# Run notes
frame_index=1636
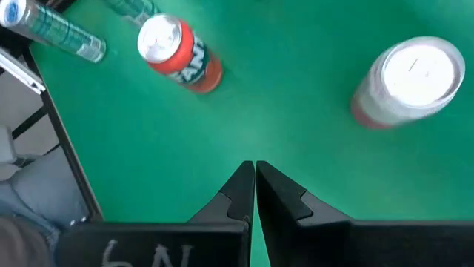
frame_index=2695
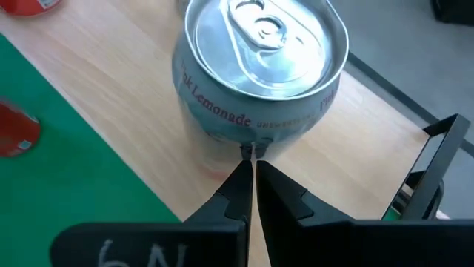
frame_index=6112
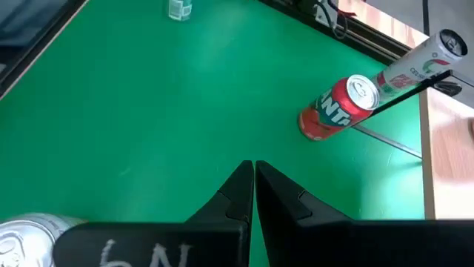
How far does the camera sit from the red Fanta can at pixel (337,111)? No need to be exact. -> 0.34 m.
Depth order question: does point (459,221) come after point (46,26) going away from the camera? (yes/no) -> No.
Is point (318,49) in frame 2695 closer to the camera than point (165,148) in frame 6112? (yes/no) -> Yes.
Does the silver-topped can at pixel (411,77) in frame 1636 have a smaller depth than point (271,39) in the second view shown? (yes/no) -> No.
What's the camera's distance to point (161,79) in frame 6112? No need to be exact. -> 0.38 m.
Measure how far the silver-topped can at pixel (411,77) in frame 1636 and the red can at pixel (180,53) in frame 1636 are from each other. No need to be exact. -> 0.22 m.
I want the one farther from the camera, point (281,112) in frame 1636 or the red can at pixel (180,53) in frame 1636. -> Point (281,112) in frame 1636.
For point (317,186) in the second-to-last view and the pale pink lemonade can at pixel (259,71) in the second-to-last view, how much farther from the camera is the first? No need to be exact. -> 0.11 m.
